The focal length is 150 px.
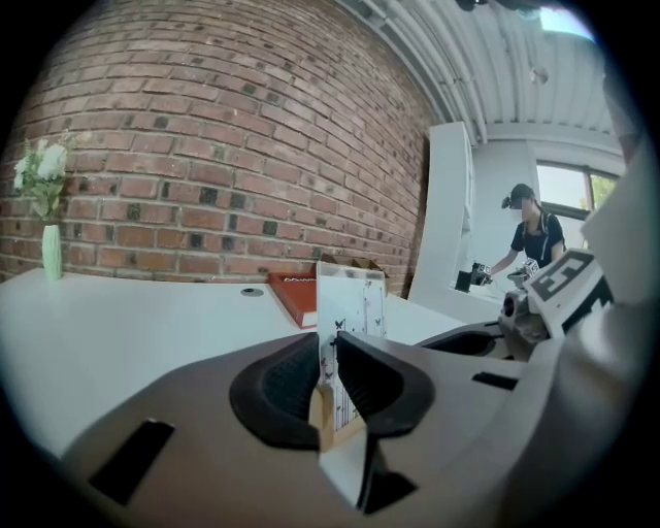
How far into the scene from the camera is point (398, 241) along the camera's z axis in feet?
2.914

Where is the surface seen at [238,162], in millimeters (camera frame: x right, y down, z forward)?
(-236, -260, 342)

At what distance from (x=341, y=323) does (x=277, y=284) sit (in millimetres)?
301

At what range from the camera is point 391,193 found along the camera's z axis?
2.481 ft

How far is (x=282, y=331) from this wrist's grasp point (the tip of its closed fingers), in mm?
175

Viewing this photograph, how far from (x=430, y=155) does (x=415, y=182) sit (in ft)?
0.861

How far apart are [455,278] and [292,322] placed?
3.258ft

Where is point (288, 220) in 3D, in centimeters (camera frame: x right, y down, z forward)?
(-12.1, -12.3, 46.4)

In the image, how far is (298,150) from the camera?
0.429m

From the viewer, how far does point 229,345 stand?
18.4cm

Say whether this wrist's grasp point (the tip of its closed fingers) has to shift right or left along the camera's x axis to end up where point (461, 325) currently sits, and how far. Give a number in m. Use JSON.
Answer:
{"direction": "right", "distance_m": 0.379}

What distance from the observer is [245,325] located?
241 mm

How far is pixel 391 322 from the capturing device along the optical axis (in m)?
0.342

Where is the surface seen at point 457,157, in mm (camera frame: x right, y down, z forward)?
(845, -670, 726)

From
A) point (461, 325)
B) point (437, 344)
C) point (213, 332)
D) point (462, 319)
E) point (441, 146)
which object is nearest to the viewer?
point (437, 344)

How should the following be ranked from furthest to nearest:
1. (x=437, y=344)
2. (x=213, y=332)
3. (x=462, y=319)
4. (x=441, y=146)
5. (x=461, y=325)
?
1. (x=441, y=146)
2. (x=462, y=319)
3. (x=461, y=325)
4. (x=213, y=332)
5. (x=437, y=344)

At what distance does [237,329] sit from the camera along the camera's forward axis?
0.733 ft

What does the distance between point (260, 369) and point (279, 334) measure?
0.202 metres

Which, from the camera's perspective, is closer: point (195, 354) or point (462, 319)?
point (195, 354)

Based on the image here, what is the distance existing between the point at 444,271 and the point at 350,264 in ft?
2.341

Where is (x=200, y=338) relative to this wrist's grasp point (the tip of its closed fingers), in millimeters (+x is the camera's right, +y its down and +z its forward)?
(-193, 62, 65)

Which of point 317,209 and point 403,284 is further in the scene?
point 403,284

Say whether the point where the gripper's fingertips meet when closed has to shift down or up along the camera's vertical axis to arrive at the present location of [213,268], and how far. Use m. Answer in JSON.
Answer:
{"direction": "up", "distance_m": 0.030}

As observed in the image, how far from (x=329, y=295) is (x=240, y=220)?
380mm

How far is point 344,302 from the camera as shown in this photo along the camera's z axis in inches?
4.82

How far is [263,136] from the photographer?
0.359m

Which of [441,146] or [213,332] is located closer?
[213,332]
